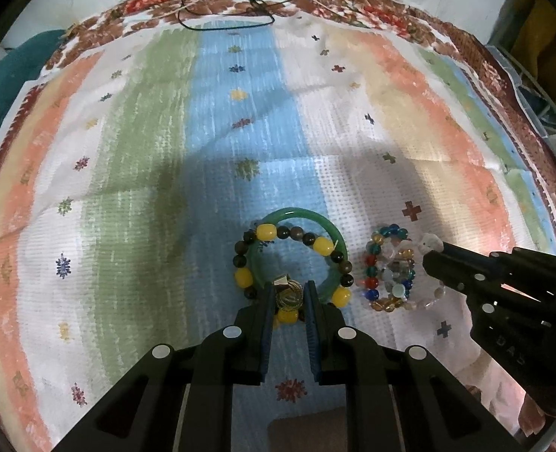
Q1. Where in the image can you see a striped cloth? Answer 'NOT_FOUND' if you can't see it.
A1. (133, 172)

